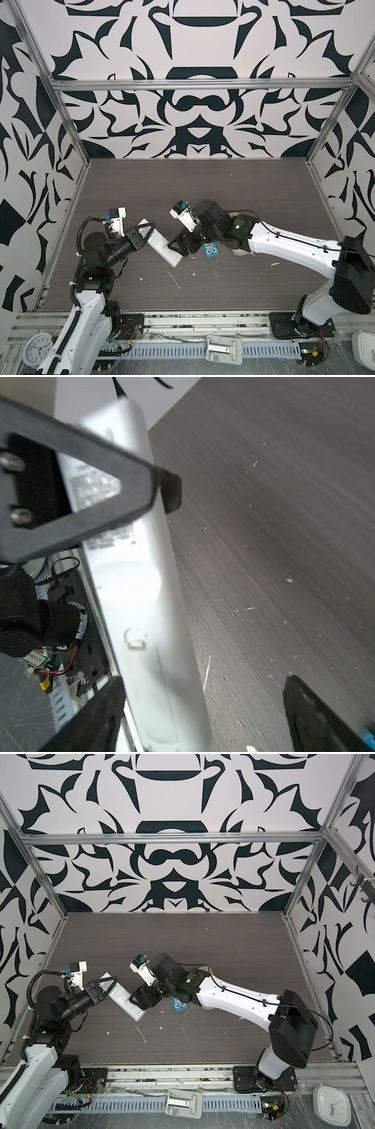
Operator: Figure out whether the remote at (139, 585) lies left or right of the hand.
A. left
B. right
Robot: A
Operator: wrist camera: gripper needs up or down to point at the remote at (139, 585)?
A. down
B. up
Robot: B
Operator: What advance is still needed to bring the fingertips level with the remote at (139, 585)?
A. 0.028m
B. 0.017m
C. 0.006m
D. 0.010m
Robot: A
